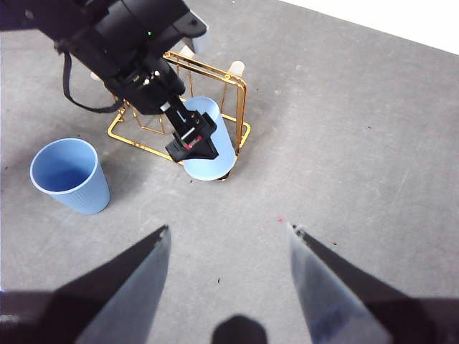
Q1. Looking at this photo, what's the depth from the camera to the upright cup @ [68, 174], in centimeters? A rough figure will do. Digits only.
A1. 48

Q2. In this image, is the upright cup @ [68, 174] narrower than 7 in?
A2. yes

